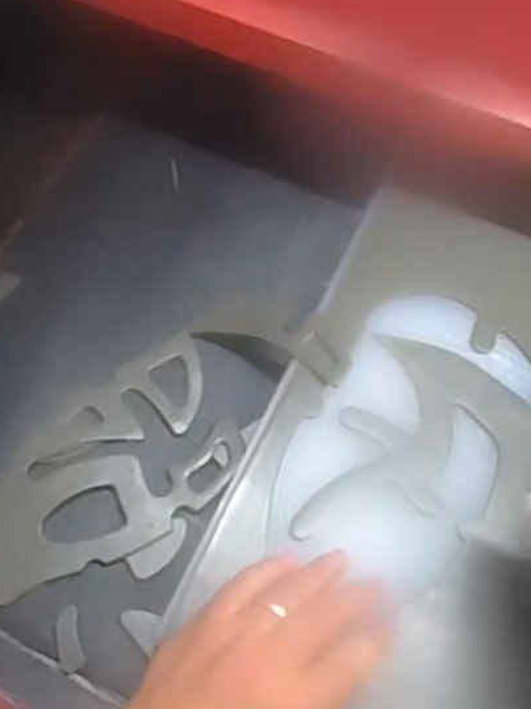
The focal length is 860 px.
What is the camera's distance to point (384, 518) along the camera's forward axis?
46.9 cm

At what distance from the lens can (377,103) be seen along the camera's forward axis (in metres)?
0.55

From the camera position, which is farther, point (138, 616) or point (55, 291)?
point (55, 291)

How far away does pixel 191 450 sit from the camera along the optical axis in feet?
1.67

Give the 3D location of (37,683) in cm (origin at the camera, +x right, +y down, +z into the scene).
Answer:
(-12.2, 17.6, 43.8)

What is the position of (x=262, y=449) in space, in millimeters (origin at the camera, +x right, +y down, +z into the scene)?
(-2, 53, 481)

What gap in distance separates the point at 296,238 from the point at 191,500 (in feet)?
0.66

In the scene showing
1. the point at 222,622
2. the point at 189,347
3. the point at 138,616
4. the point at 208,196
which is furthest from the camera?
the point at 208,196

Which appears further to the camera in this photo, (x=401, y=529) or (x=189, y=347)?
(x=189, y=347)

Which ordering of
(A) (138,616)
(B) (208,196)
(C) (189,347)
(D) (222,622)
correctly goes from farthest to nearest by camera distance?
1. (B) (208,196)
2. (C) (189,347)
3. (A) (138,616)
4. (D) (222,622)

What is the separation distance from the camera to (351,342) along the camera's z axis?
0.52 metres

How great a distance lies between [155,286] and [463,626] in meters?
0.28

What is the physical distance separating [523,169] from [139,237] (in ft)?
0.81

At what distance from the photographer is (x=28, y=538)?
1.529ft

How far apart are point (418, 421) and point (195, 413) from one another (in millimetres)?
132

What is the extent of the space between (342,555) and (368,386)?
10.8 cm

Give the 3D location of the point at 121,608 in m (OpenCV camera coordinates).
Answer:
(-0.079, 0.140, 0.460)

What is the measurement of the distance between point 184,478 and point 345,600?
0.13m

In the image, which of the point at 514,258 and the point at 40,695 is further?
the point at 514,258

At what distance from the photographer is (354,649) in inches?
15.80

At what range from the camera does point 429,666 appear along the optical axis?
441 millimetres

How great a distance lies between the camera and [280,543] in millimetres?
457

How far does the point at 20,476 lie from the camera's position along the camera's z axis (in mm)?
482
